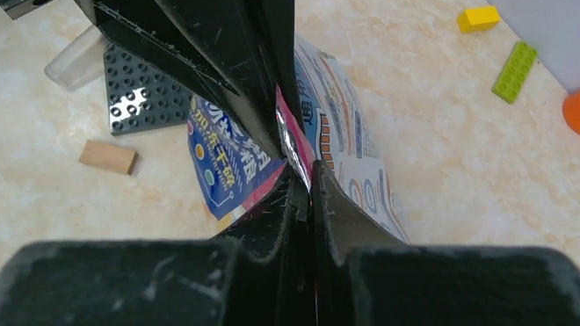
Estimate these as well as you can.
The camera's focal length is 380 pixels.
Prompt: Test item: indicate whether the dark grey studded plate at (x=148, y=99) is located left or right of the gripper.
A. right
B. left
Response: B.

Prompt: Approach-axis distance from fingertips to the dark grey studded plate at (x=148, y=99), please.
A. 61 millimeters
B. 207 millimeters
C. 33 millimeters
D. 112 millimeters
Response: B.

